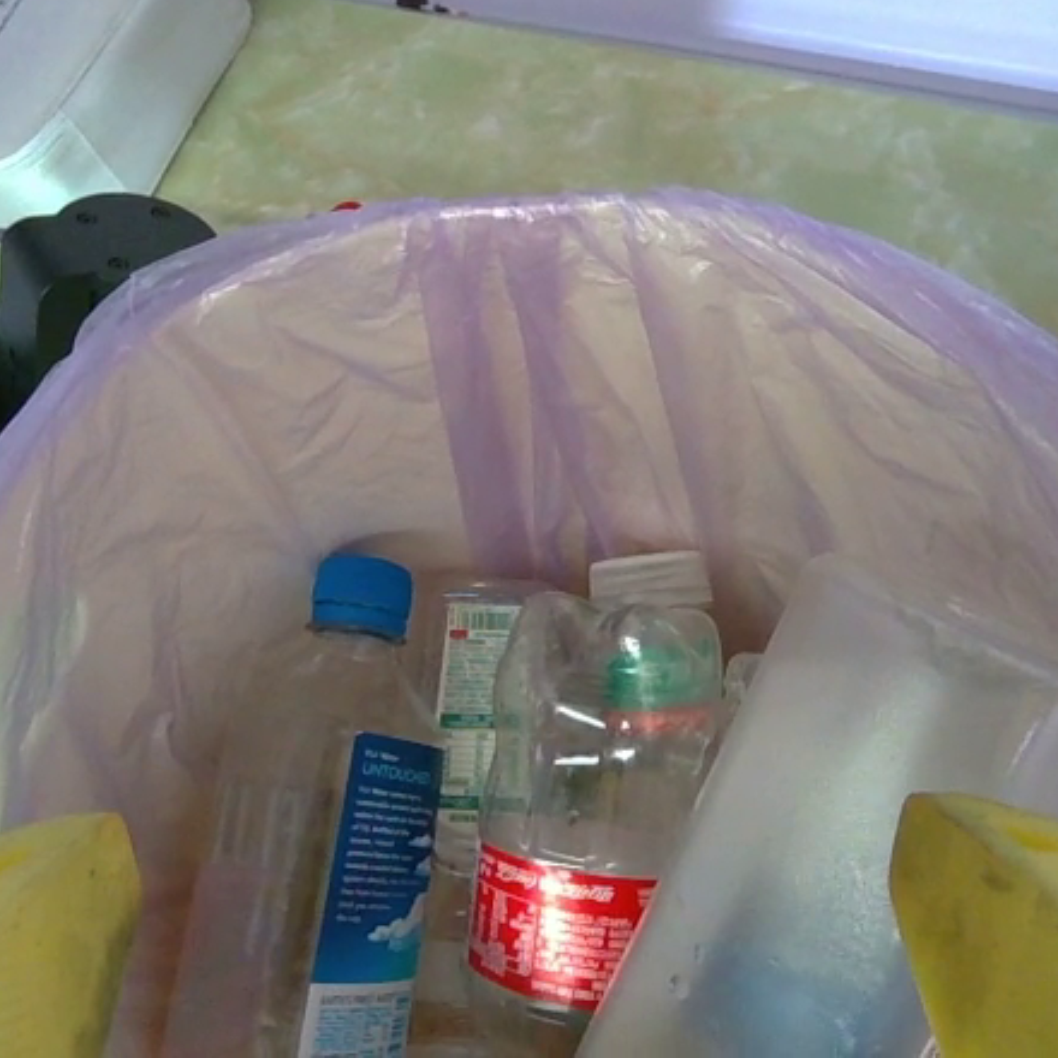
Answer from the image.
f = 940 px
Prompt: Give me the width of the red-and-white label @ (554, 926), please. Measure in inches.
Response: 1.6 in

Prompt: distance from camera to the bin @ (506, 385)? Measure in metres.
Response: 0.245 m

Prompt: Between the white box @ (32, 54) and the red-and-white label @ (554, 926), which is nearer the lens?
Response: the red-and-white label

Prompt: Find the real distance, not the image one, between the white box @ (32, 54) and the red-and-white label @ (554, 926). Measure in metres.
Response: 0.599 m

